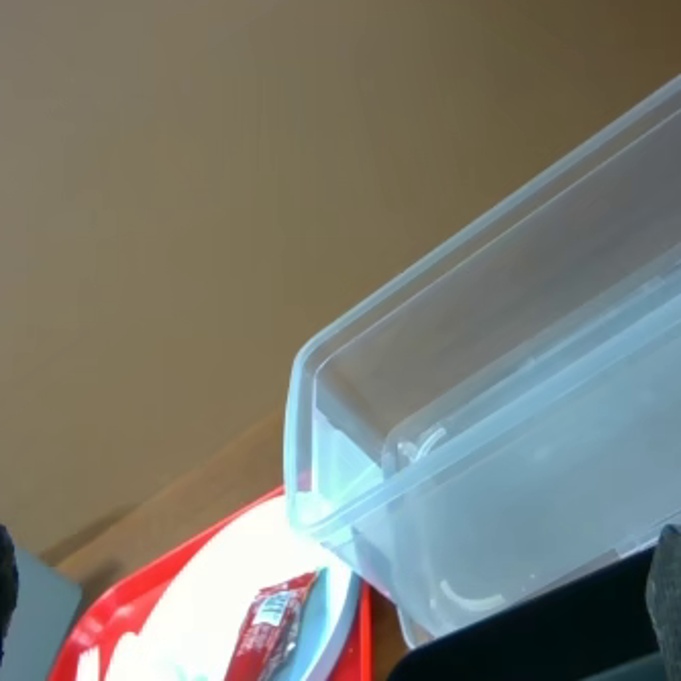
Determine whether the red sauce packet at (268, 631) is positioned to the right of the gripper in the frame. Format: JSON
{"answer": false}
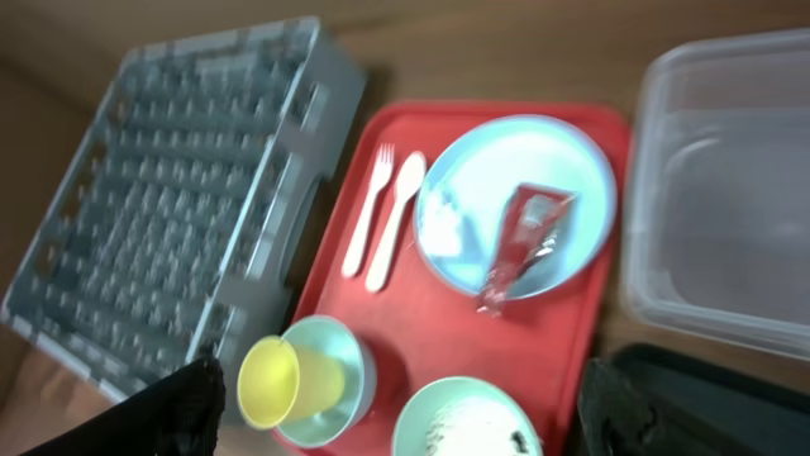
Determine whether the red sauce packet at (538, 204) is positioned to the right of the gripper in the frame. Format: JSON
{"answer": true}
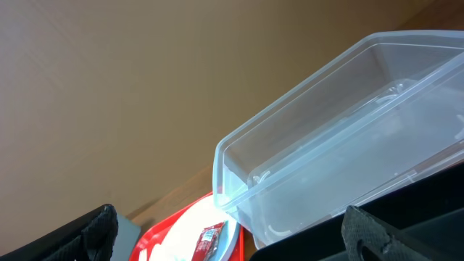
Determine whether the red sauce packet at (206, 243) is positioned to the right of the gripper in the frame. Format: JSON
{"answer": false}
